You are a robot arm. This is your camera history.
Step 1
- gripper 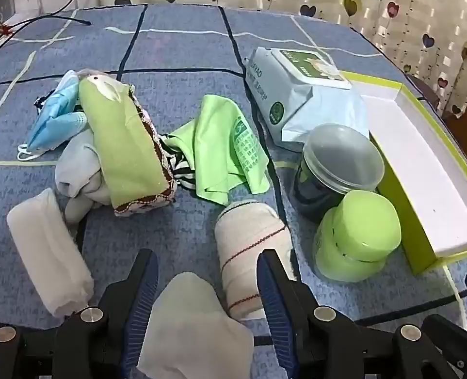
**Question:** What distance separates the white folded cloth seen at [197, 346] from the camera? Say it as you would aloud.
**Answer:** Five inches.

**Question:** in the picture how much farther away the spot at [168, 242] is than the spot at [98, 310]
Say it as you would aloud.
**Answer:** Six inches.

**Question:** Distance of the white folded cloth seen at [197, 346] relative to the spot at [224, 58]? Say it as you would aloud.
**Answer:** Fifteen inches.

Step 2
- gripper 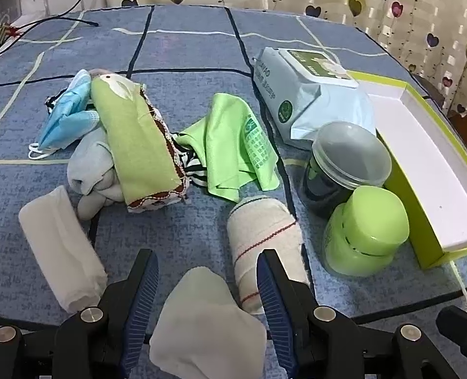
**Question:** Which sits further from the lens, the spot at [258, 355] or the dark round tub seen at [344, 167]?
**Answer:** The dark round tub seen at [344, 167].

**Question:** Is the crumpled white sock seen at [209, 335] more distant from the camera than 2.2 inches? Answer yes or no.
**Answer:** Yes.

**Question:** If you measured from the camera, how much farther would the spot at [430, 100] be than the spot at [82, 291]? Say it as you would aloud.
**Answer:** Ten inches.

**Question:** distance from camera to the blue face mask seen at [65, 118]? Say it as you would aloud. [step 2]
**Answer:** Seven inches.

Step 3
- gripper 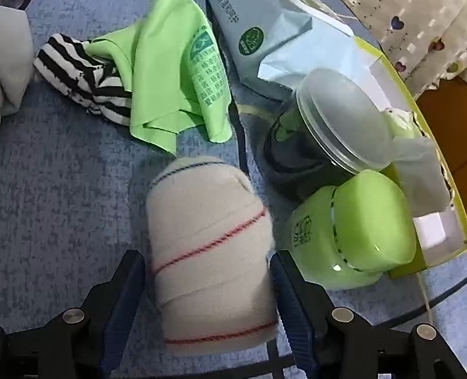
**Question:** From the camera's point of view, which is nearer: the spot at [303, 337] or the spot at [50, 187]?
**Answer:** The spot at [303, 337].

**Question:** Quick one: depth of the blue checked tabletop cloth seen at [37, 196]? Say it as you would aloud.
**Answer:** Four inches.

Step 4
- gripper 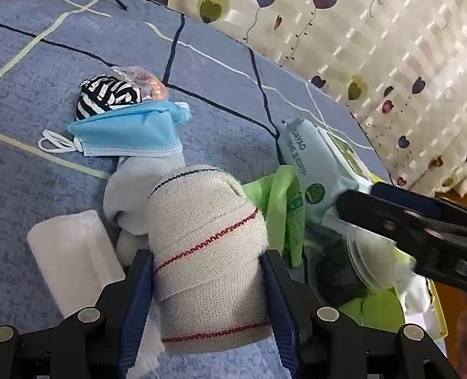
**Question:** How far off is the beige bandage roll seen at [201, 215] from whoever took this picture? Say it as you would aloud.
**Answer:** Four inches.

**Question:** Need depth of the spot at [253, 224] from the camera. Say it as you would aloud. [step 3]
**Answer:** Four inches.

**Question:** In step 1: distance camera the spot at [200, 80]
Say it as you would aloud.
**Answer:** Fourteen inches.

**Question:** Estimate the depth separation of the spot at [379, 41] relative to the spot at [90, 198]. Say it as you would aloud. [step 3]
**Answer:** Twenty-eight inches.

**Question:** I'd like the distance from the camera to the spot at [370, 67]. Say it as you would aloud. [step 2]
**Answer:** Nineteen inches.

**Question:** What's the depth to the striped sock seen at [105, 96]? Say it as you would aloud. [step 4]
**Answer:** Nine inches.

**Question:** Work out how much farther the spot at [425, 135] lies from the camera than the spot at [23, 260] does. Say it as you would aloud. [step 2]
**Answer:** Seven inches.

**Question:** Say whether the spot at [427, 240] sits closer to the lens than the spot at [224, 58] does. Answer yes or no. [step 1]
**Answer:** Yes.

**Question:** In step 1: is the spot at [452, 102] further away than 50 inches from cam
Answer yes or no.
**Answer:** No.

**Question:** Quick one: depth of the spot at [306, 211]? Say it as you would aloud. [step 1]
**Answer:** Ten inches.

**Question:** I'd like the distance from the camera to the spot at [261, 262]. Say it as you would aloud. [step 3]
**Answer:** Four inches.

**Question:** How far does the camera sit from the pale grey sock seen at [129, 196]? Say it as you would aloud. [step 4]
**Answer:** Seven inches.

